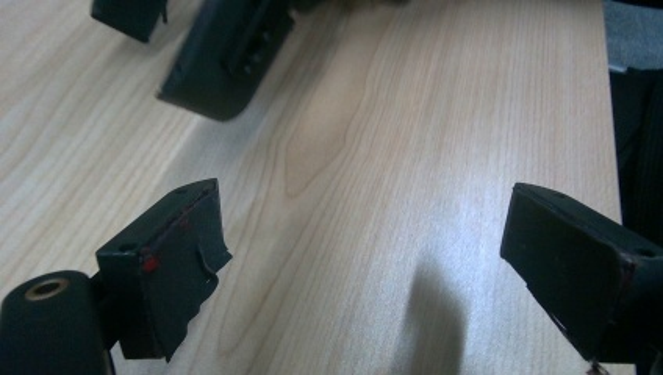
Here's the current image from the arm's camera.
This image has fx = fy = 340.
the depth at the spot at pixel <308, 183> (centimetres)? 13.7 centimetres.
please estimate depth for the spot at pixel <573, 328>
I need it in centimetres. 7.2 centimetres.
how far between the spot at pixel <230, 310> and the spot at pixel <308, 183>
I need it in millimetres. 55 millimetres.
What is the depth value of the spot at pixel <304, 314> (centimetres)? 11.3 centimetres.
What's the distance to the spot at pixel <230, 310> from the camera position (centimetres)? 11.3 centimetres.
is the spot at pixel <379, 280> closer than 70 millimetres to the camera No.
